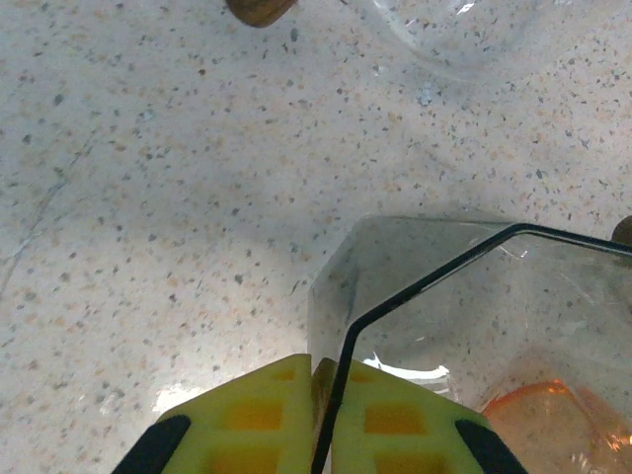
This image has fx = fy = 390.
The estimated depth of pixel (570,157) from the camera is 195mm.
The distance of pixel (502,181) from pixel (350,423) is about 163mm.
The distance from the camera to pixel (164,379) is 161mm.
